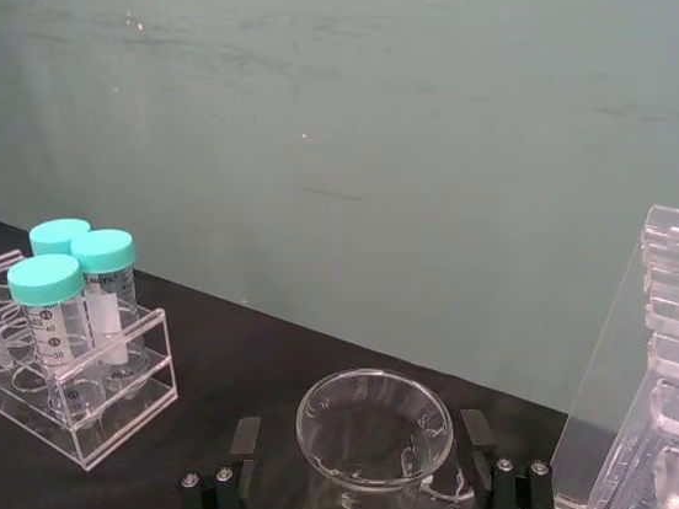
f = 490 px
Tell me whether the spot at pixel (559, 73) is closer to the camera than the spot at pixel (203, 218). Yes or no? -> Yes.
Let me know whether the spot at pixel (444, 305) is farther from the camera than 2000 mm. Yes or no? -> No.
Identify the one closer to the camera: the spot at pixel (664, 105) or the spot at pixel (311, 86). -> The spot at pixel (664, 105).
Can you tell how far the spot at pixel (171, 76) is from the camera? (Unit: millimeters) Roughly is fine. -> Approx. 820 mm.
